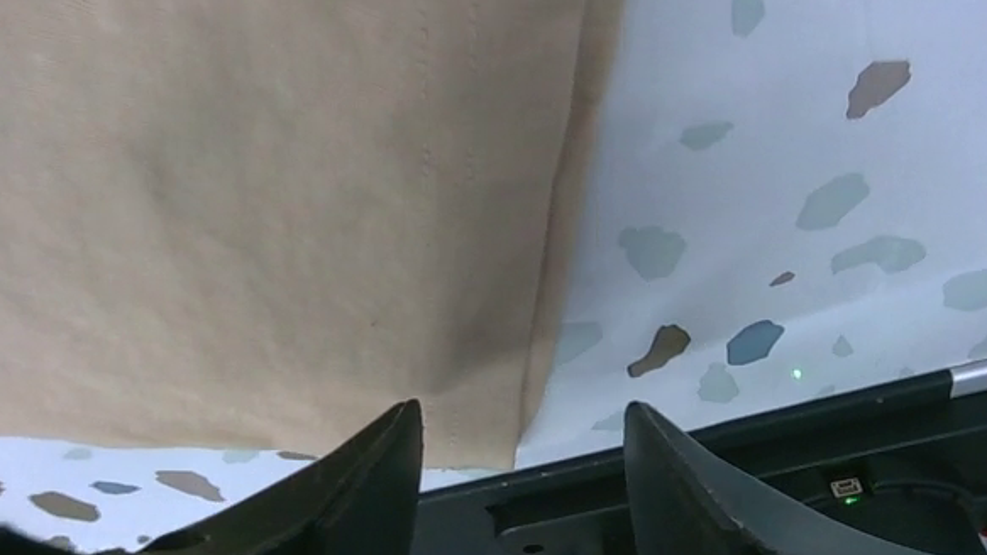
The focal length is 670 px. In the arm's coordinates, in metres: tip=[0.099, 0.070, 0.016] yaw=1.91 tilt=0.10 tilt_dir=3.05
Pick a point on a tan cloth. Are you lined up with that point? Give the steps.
Tan cloth: pixel (271, 156)
Spot straight below the gripper: (520, 372)
Error right in the picture ≈ -0.041 m
Error up in the picture ≈ 0.060 m
Picture right, in the arm's axes = (cos(yaw), sin(yaw)) = (cos(1.91), sin(1.91)) = (-0.333, 0.943)
Picture up, in the arm's axes = (-sin(yaw), cos(yaw)) = (-0.943, -0.333)
Move = error right × picture right + error up × picture up = -0.041 × (-0.333, 0.943) + 0.060 × (-0.943, -0.333) = (-0.043, -0.059) m
Goal = tip + move = (0.099, 0.070) + (-0.043, -0.059) = (0.056, 0.011) m
Length of the move = √((-0.043)² + (-0.059)²) = 0.073 m
Lined up (within 0.02 m)? 0.073 ≥ 0.02, so no
